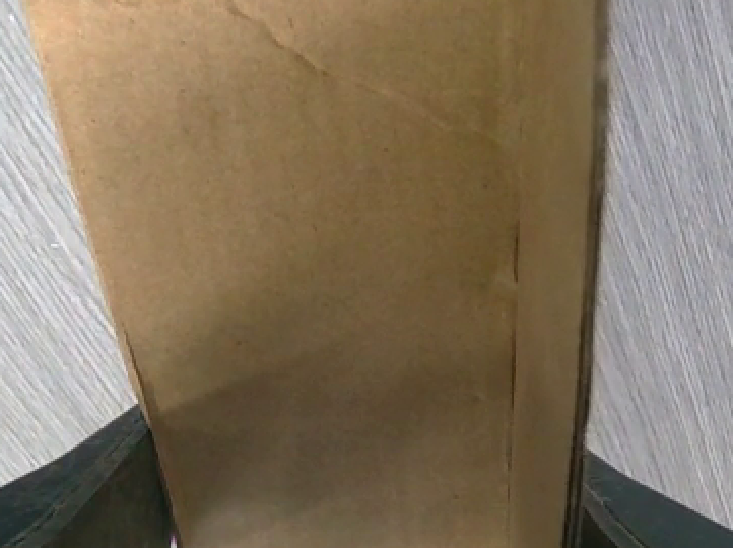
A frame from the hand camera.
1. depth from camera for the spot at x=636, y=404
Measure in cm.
Its depth is about 35 cm.
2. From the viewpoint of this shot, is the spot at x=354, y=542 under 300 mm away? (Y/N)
Y
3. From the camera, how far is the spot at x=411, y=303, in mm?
I'd say 115 mm.
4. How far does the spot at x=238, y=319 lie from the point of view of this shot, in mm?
Its depth is about 115 mm.
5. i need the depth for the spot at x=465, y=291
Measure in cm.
Close to 11 cm.
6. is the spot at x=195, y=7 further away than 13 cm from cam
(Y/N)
N
